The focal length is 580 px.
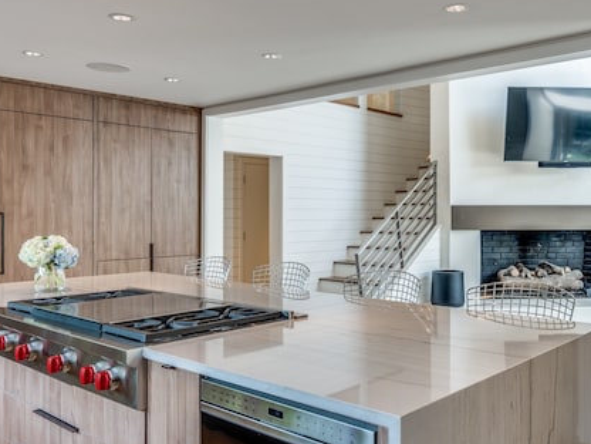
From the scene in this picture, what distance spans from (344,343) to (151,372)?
65 centimetres

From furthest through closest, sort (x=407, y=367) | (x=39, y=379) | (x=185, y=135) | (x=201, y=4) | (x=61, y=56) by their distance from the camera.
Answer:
(x=185, y=135) → (x=61, y=56) → (x=201, y=4) → (x=39, y=379) → (x=407, y=367)

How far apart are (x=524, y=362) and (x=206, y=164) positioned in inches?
204

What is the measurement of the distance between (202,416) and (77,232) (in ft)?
13.8

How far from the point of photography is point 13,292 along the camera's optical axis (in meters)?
3.36

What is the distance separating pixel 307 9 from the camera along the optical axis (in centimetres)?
327

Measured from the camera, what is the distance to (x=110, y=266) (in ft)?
19.1

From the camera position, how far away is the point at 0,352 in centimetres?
267

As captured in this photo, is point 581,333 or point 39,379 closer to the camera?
point 581,333

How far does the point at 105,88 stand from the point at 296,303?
3.61 m

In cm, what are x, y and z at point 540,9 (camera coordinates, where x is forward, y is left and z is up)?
(312, -136, 118)

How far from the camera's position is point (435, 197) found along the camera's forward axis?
7.35 meters

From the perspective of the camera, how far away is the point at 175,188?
632 cm

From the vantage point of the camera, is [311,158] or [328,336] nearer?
[328,336]

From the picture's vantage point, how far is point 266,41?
394 centimetres

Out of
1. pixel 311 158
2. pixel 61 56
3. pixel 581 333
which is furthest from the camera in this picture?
pixel 311 158

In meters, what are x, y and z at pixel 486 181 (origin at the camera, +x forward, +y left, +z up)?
(7.06, -2.37, 0.50)

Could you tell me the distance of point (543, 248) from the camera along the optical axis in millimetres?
7338

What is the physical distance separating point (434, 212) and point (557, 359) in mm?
5586

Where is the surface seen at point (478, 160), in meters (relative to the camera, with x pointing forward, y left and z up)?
(7.07, -2.26, 0.77)

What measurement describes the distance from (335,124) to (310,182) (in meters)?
0.92

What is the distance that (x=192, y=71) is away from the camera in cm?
485

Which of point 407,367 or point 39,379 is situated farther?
point 39,379
